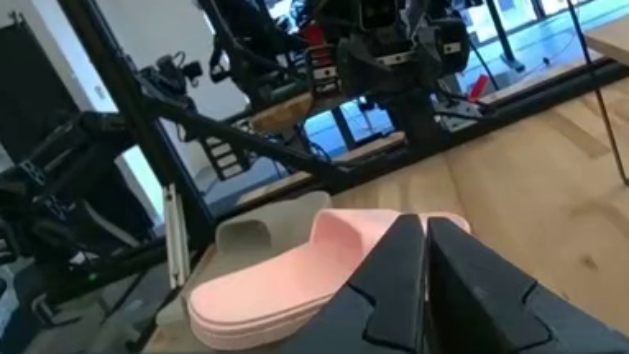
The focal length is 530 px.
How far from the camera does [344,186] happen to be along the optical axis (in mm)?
777

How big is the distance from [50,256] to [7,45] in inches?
121.08

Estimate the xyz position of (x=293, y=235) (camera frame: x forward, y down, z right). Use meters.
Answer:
(0.653, 0.069, -0.023)

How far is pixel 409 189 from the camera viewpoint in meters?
0.65

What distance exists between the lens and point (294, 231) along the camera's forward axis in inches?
25.90

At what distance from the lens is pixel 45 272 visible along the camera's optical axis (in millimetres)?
918

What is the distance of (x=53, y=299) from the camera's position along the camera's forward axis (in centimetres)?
92.8

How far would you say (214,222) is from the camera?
833 millimetres

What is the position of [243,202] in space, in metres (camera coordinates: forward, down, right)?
(0.859, 0.039, -0.107)

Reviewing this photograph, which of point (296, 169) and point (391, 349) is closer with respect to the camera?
point (391, 349)

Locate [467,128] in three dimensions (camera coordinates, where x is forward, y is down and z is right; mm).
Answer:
(727, -68, 214)

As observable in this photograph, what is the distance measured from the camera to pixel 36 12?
353.2 cm

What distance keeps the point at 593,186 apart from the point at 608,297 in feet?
0.50

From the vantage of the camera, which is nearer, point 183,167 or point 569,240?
point 569,240

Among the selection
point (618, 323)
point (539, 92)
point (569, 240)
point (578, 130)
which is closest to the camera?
point (618, 323)

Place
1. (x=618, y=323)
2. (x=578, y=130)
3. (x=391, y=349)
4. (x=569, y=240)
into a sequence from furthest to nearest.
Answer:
(x=578, y=130), (x=569, y=240), (x=618, y=323), (x=391, y=349)

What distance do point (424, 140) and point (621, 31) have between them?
413 millimetres

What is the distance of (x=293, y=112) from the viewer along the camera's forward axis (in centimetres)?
185.0

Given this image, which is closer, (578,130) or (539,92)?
(578,130)

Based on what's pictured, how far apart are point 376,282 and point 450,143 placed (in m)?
0.68

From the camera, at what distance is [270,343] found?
15.24 inches

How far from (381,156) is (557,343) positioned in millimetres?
719

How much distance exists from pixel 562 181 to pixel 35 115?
140.98 inches
